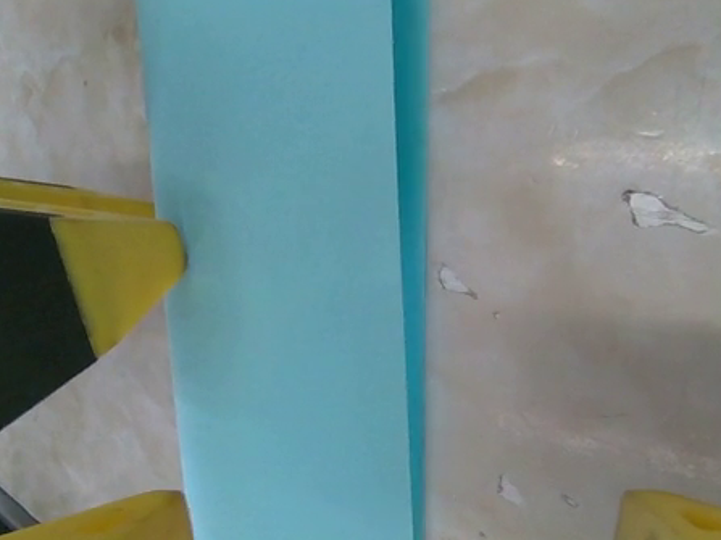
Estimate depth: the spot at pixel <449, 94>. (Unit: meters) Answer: The depth is 0.149 m.
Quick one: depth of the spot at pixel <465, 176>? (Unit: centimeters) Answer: Around 15.0 cm.
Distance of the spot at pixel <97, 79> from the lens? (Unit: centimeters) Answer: Close to 26.5 cm.
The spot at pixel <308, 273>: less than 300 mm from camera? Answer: Yep.
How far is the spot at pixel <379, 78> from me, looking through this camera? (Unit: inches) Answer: 6.4 in, roughly.
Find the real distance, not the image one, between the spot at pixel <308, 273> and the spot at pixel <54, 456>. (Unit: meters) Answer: The distance is about 0.275 m.
